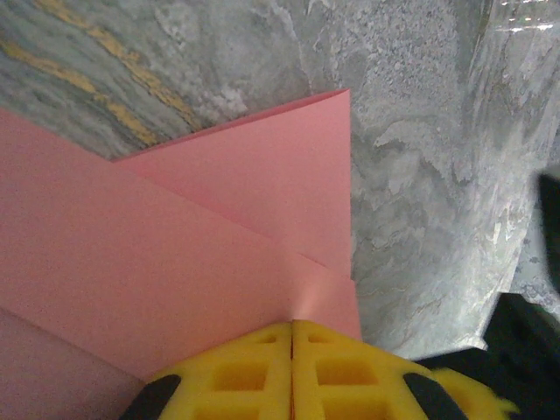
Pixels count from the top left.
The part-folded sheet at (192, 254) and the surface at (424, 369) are 5.0 centimeters apart.
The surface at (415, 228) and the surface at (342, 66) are 9.0 centimeters apart.
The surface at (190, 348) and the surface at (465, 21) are 15.0 centimeters apart.
